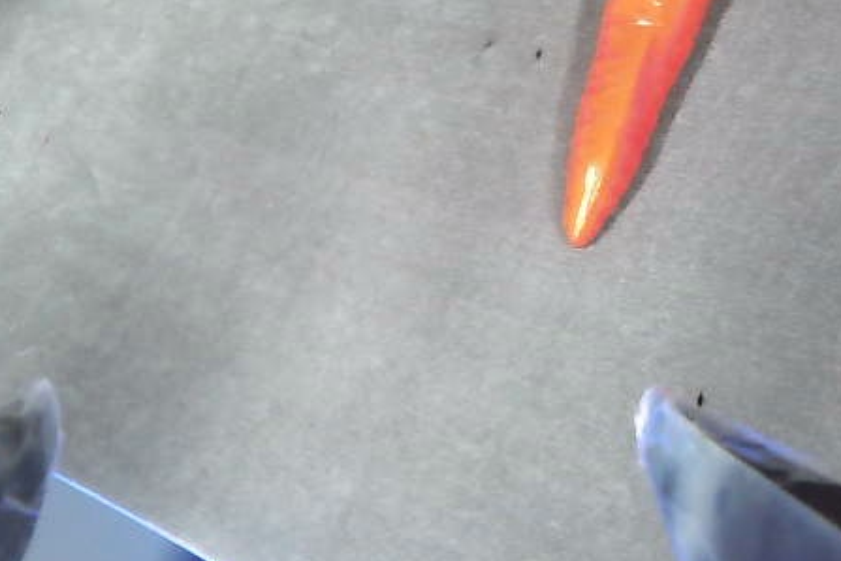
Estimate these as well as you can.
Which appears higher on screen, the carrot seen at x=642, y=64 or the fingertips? the carrot seen at x=642, y=64
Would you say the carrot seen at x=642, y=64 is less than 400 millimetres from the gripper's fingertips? yes
